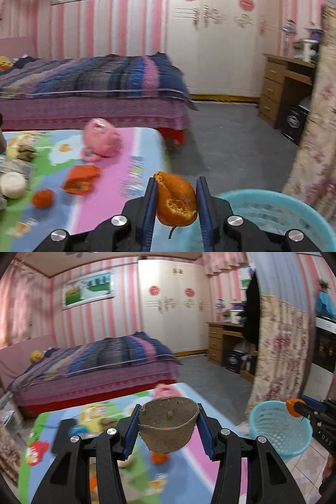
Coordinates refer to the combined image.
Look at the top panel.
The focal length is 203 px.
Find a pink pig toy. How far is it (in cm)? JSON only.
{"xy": [101, 141], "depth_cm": 42.1}
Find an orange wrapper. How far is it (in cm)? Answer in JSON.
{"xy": [81, 177], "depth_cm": 33.7}
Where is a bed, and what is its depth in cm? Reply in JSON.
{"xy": [79, 95], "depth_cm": 111.7}
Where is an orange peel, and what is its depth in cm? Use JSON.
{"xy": [177, 203], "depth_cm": 11.3}
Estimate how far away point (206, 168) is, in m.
1.274
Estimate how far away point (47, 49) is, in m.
2.670
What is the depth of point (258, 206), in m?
0.341
